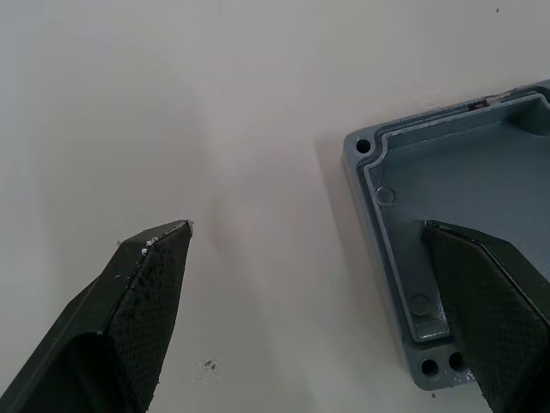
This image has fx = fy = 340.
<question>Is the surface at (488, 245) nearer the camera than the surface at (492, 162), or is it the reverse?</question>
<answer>surface at (488, 245)</answer>
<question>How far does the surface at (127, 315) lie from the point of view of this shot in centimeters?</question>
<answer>6.2</answer>
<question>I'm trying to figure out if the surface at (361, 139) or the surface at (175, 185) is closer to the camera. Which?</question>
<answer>surface at (361, 139)</answer>
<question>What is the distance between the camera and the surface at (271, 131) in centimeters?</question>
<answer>12.1</answer>
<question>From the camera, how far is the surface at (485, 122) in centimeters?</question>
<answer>10.4</answer>
